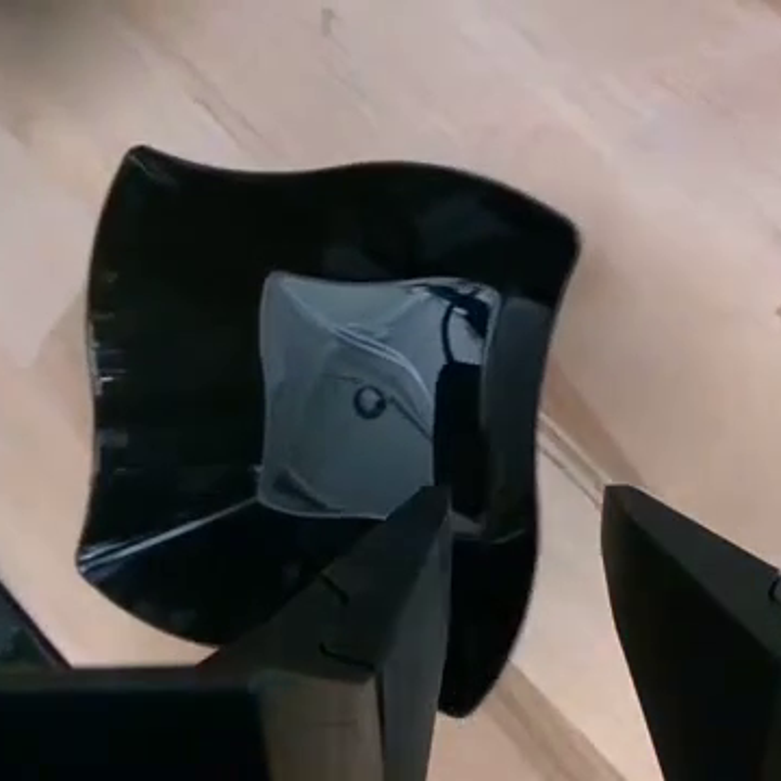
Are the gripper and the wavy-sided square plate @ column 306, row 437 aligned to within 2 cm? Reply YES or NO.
NO.

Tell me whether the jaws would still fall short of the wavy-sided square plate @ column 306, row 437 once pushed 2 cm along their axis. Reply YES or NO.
YES.

